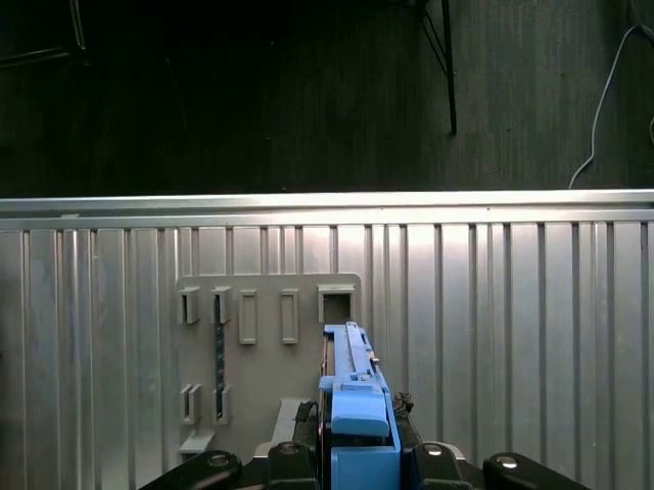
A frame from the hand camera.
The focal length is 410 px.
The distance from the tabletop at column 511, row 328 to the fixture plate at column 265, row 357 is 28.3 centimetres.
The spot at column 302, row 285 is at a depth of 45.1 centimetres.
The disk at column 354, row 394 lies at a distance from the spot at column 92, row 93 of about 147.4 centimetres.
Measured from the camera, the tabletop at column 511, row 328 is 46.2 centimetres away.
